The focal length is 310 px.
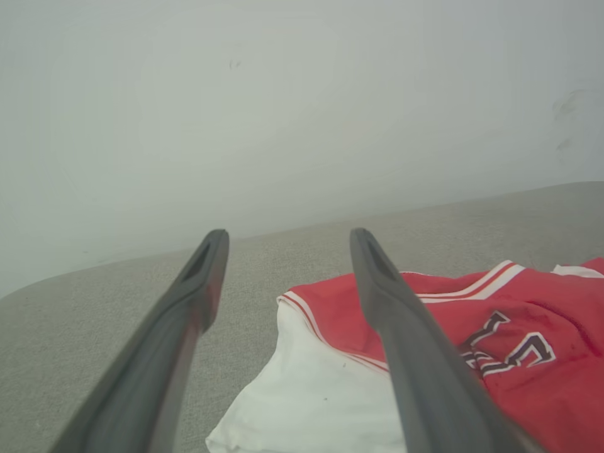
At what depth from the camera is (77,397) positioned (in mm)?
252

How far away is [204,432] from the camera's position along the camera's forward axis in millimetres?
219

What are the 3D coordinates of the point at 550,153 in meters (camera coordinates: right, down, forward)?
(0.607, -0.179, 0.732)

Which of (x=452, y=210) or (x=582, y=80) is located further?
(x=582, y=80)

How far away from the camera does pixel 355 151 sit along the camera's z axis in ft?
2.108

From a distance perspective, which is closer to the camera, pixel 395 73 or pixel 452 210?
pixel 452 210

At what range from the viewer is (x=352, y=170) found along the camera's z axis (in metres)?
0.659

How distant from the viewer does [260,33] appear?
52.0 centimetres

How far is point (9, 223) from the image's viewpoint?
59.1 centimetres

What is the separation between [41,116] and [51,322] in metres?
0.388

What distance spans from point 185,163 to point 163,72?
6.49 inches

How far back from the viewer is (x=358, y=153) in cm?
64.6

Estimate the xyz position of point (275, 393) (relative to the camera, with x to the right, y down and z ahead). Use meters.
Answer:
(-0.021, 0.129, 0.240)

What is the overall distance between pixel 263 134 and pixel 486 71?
47.6 centimetres

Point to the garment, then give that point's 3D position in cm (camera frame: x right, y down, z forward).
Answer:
(560, 328), at (17.9, 7.1, 20.9)

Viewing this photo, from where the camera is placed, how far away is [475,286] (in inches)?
10.29

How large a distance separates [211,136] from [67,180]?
0.948 feet
